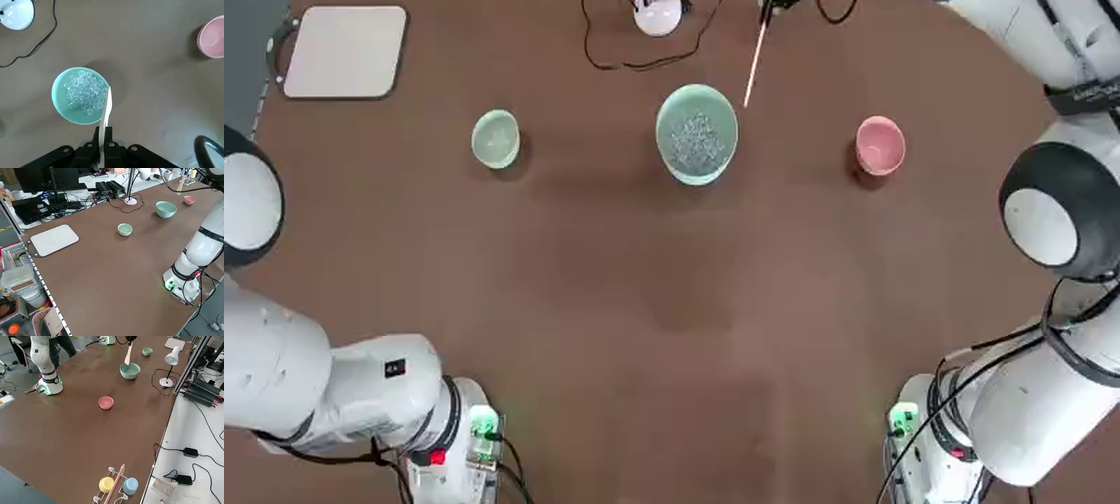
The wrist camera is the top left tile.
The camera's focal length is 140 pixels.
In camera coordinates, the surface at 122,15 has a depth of 453 millimeters.
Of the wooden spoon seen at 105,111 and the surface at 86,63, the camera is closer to the wooden spoon seen at 105,111.
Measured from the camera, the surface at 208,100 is 514 millimeters away.
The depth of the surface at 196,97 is 514 millimeters.
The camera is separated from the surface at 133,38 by 470 millimeters.
